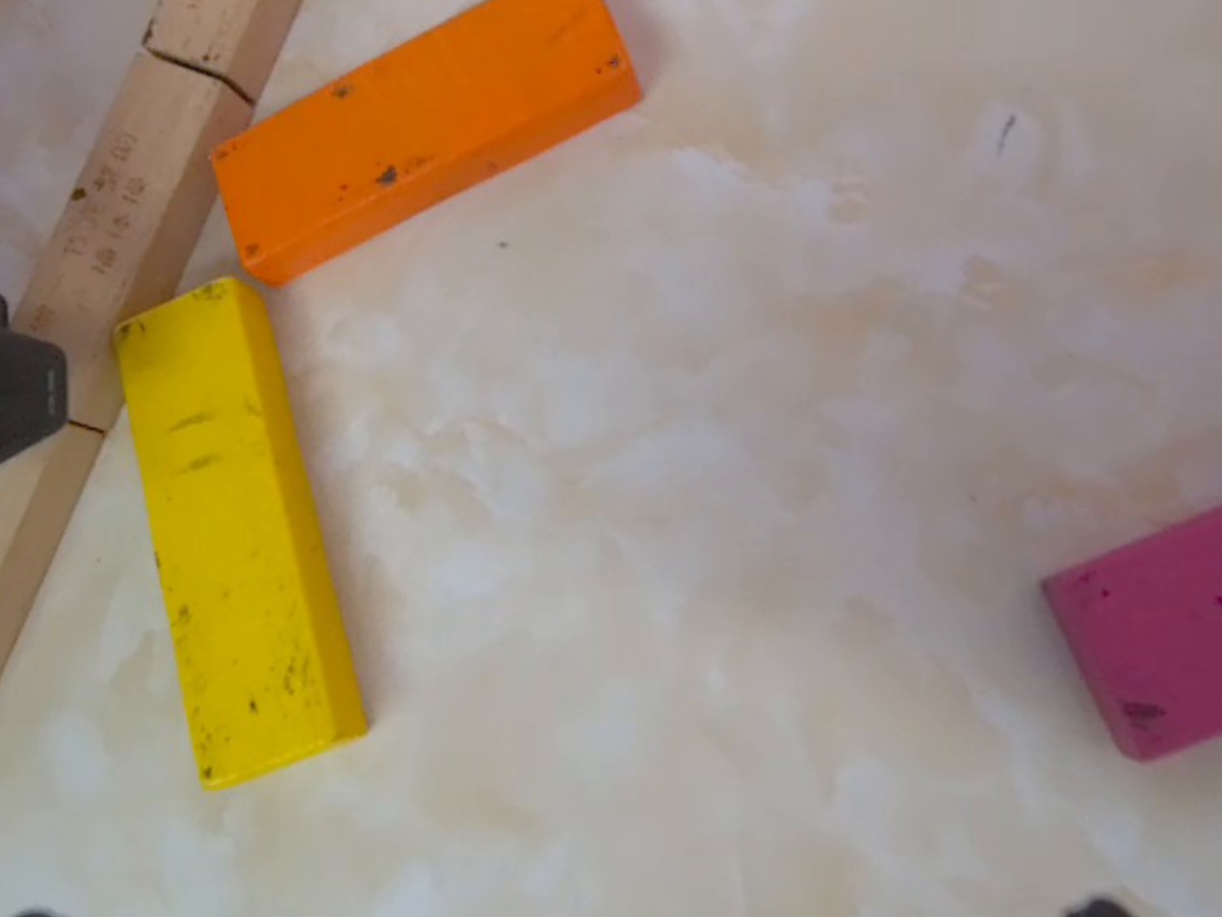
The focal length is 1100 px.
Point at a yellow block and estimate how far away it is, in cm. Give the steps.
Pixel: (259, 643)
Edge pixels: (188, 297), (286, 765)
Span in the image = √((286 - 188)² + (765 - 297)²) = 478 px
True span ≈ 8.9 cm
Distance = focal length × true span / span in the image = 1100 × 8.9 / 478 = 20.5 cm
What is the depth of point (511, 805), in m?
0.20
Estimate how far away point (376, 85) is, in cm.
23.0
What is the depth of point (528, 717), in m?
0.21
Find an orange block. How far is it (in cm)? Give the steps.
Pixel: (509, 80)
Edge pixels: (231, 224), (612, 25)
Span in the image = √((612 - 231)² + (224 - 25)²) = 430 px
True span ≈ 8.8 cm
Distance = focal length × true span / span in the image = 1100 × 8.8 / 430 = 22.5 cm
